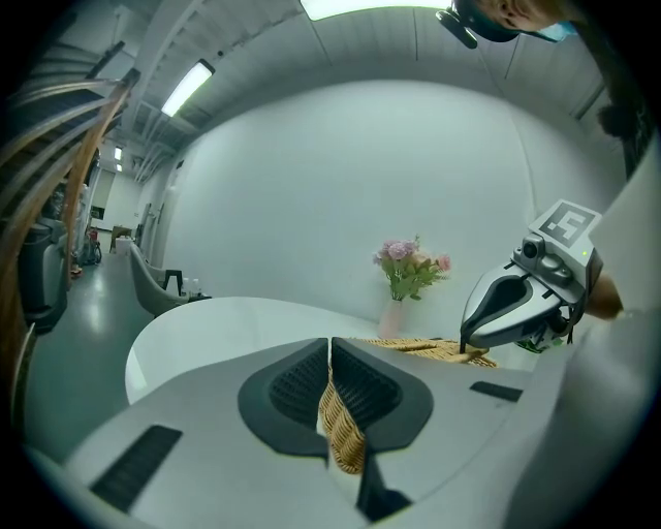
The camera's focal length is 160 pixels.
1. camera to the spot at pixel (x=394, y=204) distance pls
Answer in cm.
60.6 cm
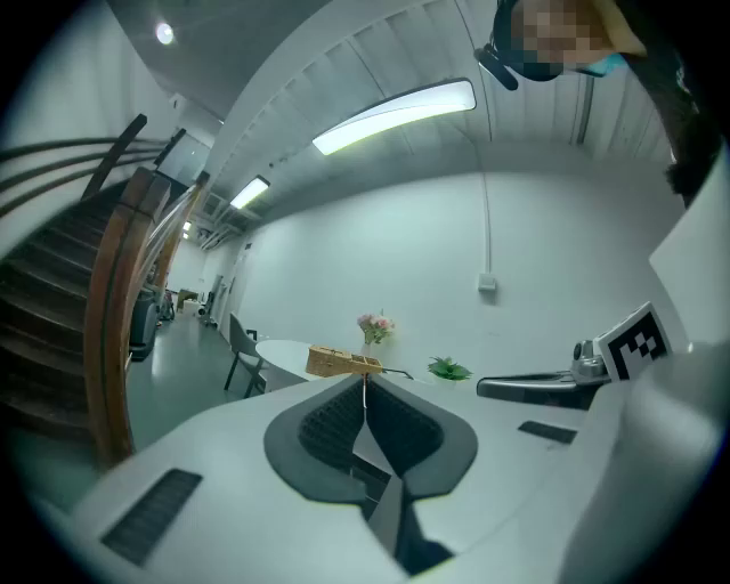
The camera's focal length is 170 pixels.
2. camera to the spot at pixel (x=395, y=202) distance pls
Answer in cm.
137.0 cm
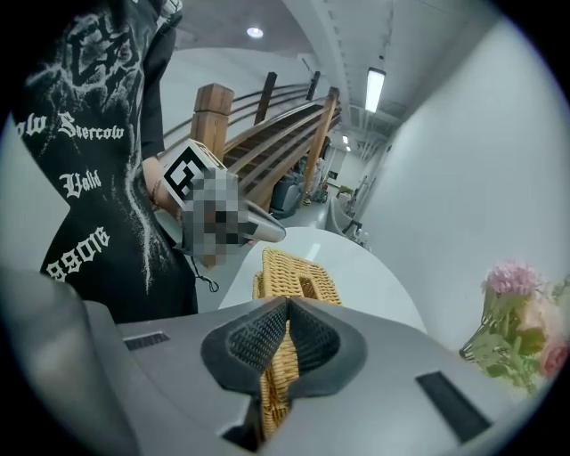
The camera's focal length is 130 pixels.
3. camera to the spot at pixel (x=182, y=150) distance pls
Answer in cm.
12.3 cm
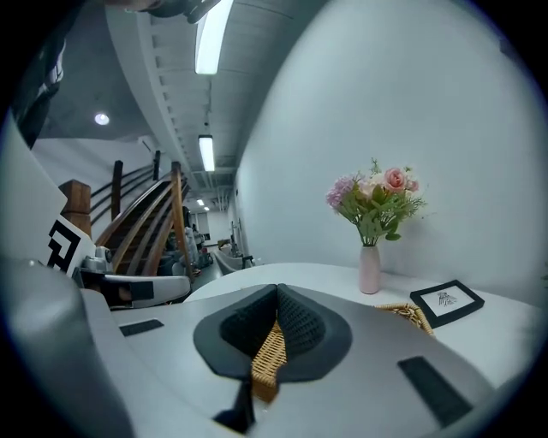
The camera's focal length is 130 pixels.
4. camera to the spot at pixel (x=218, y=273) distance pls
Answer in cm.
276.8 cm
